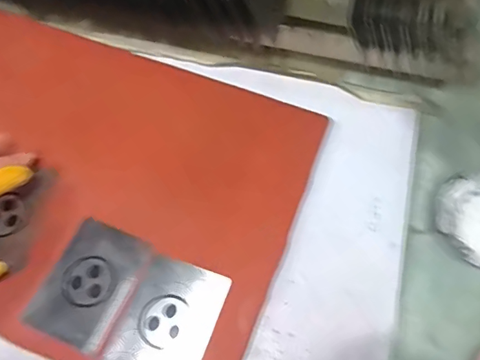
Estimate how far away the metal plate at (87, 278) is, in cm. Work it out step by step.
Opposite edges: (118, 229), (57, 339)
Physical span ≈ 9.5 cm
Span in pixels = √((118 - 57)² + (339 - 229)²) = 126 px
Focal length ≈ 460 px
Depth = focal length · physical span / span in pixels = 460 · 9.5 / 126 = 34.7 cm
